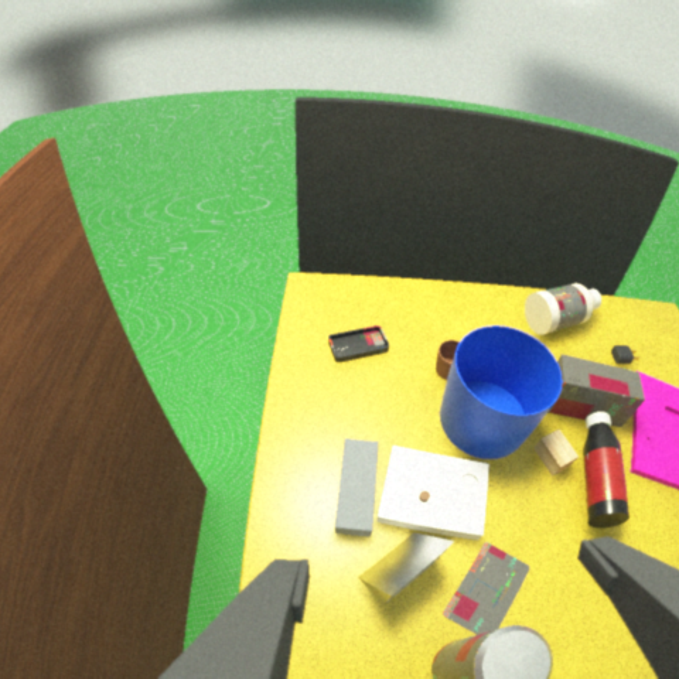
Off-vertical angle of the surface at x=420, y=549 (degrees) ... 31
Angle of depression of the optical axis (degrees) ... 48
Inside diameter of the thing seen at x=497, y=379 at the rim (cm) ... 11
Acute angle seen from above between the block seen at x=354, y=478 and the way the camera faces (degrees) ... 5
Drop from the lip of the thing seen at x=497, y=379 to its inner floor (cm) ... 9
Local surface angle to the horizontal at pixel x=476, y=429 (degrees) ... 88
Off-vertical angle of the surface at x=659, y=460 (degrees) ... 90
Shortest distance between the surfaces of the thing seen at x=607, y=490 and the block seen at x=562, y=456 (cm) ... 1
